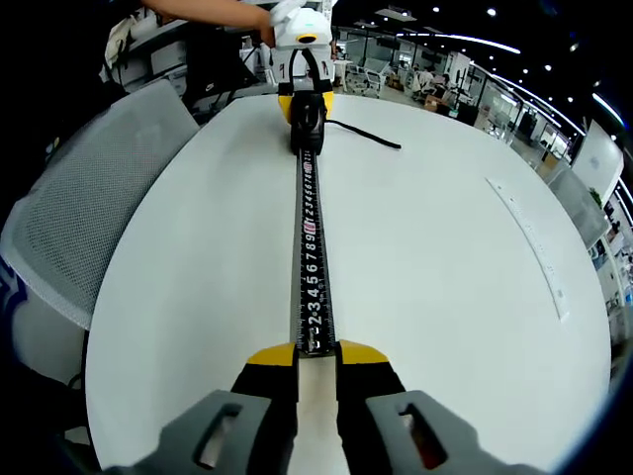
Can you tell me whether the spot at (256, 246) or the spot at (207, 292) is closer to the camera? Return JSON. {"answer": "spot at (207, 292)"}
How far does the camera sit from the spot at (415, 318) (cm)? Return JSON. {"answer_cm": 14.7}
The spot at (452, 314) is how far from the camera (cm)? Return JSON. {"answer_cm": 14.9}
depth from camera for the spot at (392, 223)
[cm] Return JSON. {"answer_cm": 20.7}
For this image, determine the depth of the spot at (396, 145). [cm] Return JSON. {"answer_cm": 30.7}
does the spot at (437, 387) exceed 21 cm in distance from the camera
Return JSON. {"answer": false}
